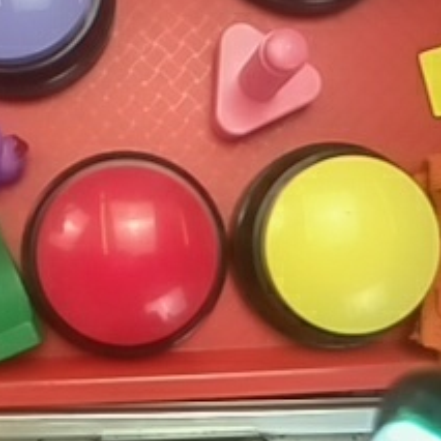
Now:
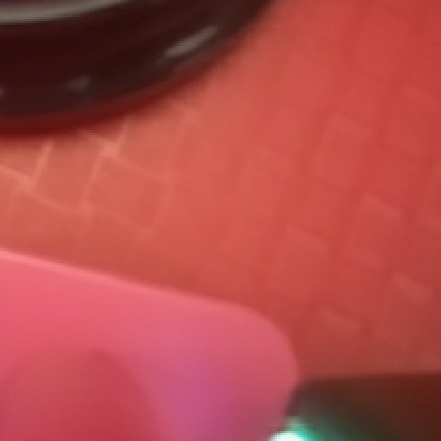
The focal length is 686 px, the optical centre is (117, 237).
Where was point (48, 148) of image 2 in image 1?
[285, 17]
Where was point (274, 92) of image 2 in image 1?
[353, 23]
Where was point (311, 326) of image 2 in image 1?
[343, 91]
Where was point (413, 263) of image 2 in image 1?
[379, 85]
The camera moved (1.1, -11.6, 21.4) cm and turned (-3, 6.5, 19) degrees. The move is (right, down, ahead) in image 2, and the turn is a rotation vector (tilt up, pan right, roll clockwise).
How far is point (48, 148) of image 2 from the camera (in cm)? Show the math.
Same point in image 1: (285, 17)
Lens distortion: small
Without the rotation = (285, 17) rotated by (3, -6.5, -19) degrees = (122, -50)
Disparity in y = -50 - 148 = -198 px
Pixels from centre = -50 - 237 = -287 px
Depth = (focal length * move down - pixels from centre * move ahead) / disparity = (686 * (-11.6) - (-287) * 21.4) / (-198) = (-7957.6 - (-6141.8)) / (-198) = -1815.8 / (-198) = 9.2 cm
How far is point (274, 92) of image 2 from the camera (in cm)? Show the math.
Same point in image 1: (353, 23)
Lens distortion: small
Without the rotation = (353, 23) rotated by (3, -6.5, -19) degrees = (187, -63)
Disparity in y = -63 - 92 = -155 px
Pixels from centre = -63 - 237 = -300 px
Depth = (focal length * move down - pixels from centre * move ahead) / disparity = (686 * (-11.6) - (-300) * 21.4) / (-155) = (-7957.6 - (-6420)) / (-155) = -1537.6 / (-155) = 9.9 cm
